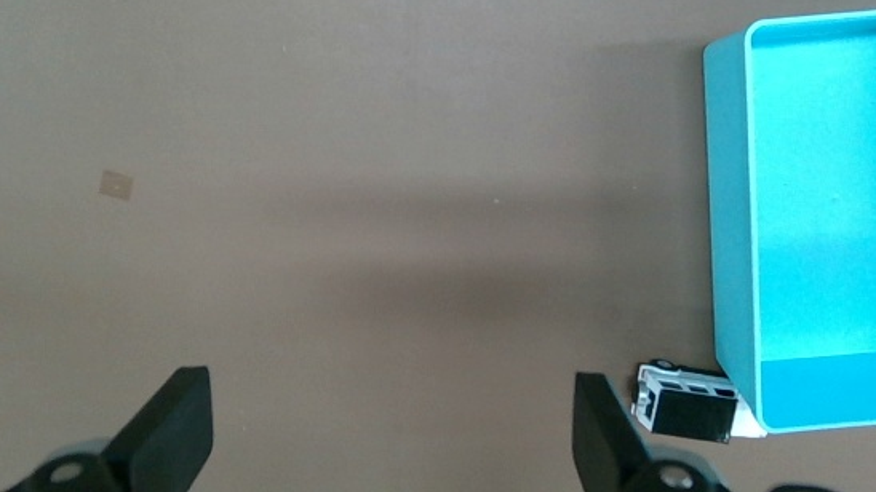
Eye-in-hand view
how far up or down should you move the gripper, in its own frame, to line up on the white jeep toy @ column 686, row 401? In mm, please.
down: 186 millimetres
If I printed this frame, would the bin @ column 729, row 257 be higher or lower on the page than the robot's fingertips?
higher
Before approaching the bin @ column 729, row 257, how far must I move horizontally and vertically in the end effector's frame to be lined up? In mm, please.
right: 255 millimetres and down: 60 millimetres
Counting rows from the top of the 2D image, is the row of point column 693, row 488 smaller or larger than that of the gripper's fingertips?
larger
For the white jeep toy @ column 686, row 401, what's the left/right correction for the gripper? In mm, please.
right: 226 millimetres
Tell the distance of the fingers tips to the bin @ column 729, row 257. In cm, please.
~43 centimetres
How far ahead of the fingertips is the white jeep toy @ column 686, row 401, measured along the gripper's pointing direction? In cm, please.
~34 centimetres
